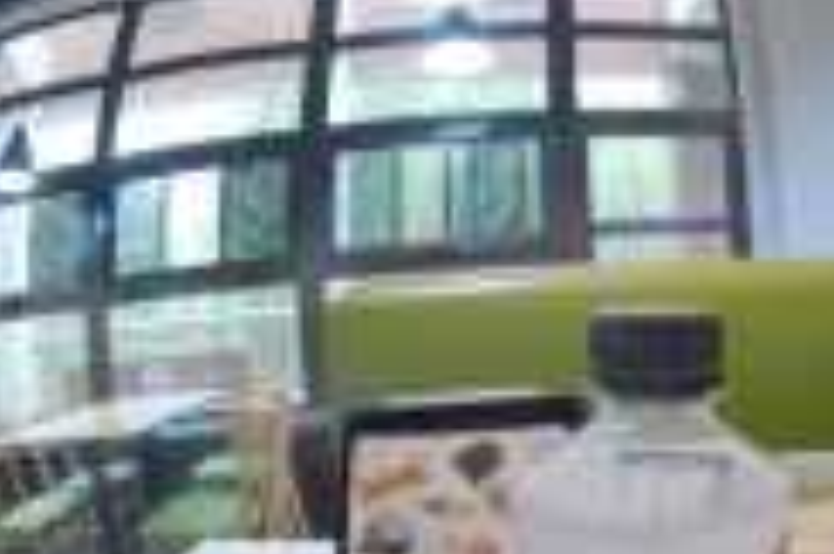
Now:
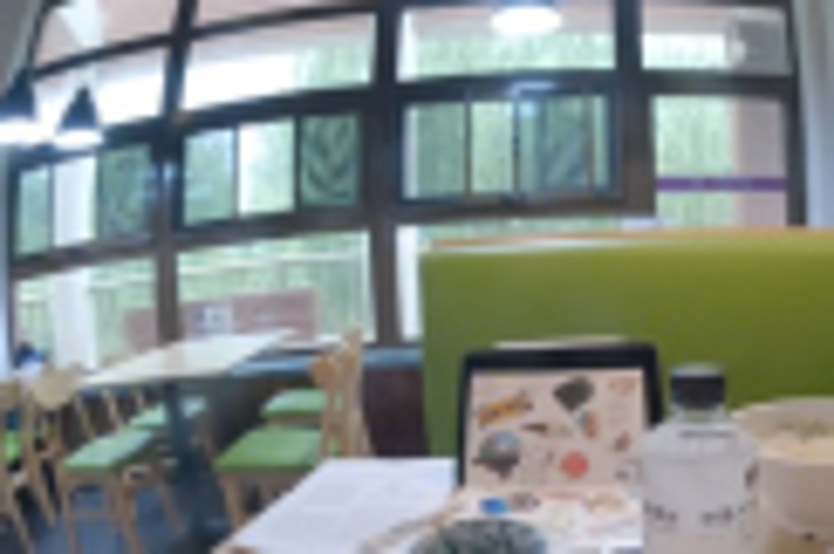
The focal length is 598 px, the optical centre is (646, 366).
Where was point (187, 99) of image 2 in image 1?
[120, 145]
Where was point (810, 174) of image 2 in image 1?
[753, 211]
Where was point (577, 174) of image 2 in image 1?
[511, 222]
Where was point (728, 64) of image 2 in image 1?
[665, 104]
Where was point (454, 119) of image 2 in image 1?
[386, 167]
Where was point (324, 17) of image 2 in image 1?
[257, 59]
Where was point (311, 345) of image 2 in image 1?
[236, 406]
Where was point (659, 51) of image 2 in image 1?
[595, 92]
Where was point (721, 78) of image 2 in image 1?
[659, 117]
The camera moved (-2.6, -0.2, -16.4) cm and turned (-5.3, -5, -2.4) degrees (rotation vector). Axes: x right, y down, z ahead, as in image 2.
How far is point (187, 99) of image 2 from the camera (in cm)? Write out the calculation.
Match in image 1: (120, 145)
Lens distortion: too large to triangulate
Depth ~ 235.8 cm
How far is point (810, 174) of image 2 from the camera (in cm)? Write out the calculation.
Match in image 1: (753, 211)
Lens distortion: too large to triangulate
Depth ~ 306.0 cm
